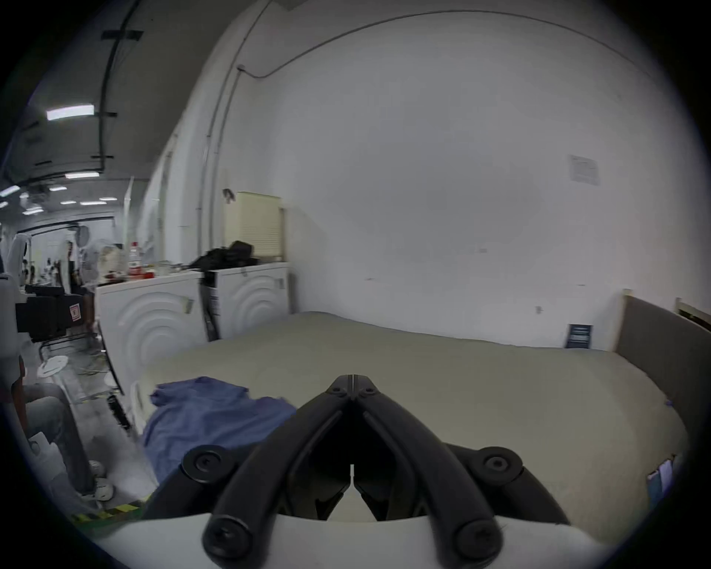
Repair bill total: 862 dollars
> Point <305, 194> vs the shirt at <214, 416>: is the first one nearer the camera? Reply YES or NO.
NO.
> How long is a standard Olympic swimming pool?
50 metres
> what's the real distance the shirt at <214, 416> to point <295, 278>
I'd say 1.26 metres.
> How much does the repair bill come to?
The repair bill comes to 862 dollars.
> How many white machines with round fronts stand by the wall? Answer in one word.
Two
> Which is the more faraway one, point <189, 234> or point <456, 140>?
Point <189, 234> sits farther back.
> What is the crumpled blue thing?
It is a piece of blue clothing or cloth.
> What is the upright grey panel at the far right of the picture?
A headboard
